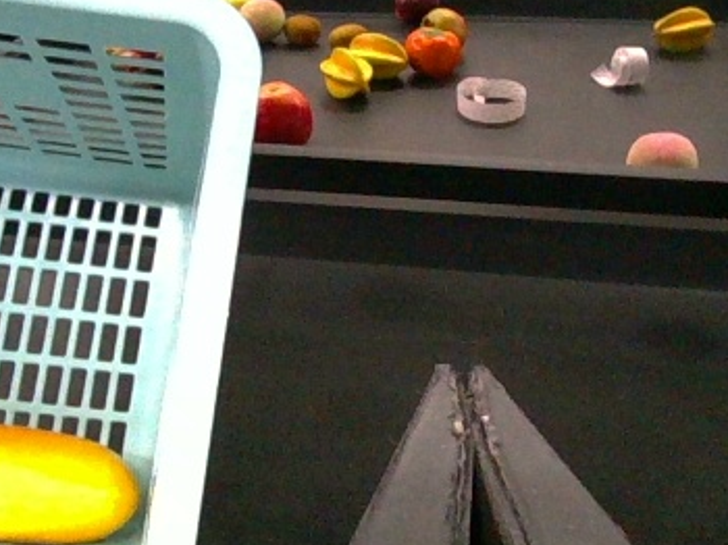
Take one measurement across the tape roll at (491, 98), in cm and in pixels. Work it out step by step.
Real span ≈ 9.3 cm
Edge pixels: (456, 101), (525, 101)
Apparent span = 525 - 456 = 69 px
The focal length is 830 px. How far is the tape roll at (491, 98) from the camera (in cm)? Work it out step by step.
Depth = focal length × real span / apparent span = 830 × 9.3 / 69 = 111.9 cm
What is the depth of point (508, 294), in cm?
79.5
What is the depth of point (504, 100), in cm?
114.2
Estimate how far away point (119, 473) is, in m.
0.425
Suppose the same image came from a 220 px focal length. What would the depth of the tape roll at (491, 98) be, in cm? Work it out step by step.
Depth = focal length × real span / apparent span = 220 × 9.3 / 69 = 29.7 cm
